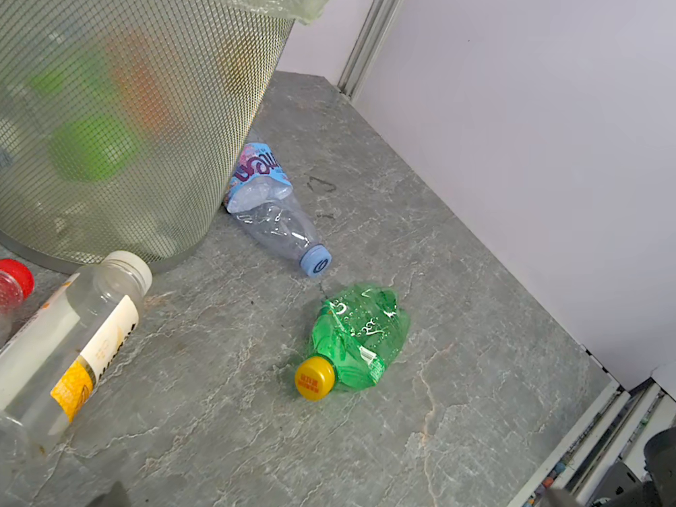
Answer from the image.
depth of the spot at pixel (127, 435)
Reply in plain English.
Answer: It's roughly 310 millimeters from the lens.
depth of the spot at pixel (244, 207)
Reply in plain English.
Answer: It's roughly 498 millimeters from the lens.
depth of the spot at pixel (483, 251)
Reply in plain English.
Answer: It's roughly 720 millimeters from the lens.
depth of the spot at pixel (154, 352)
Reply in plain English.
Answer: It's roughly 359 millimeters from the lens.
depth of the spot at pixel (157, 77)
Reply in plain English.
Answer: It's roughly 274 millimeters from the lens.
depth of the spot at pixel (344, 239)
Reply in plain English.
Answer: It's roughly 578 millimeters from the lens.
Along the viewing direction, how far away is the spot at pixel (507, 65)? Reply in plain English.
Answer: Its depth is about 751 millimeters.
What's the as-the-crow-flies distance from the spot at pixel (244, 207) to the spot at pixel (344, 239)? Reply in plain English.
Answer: They're about 140 millimeters apart.
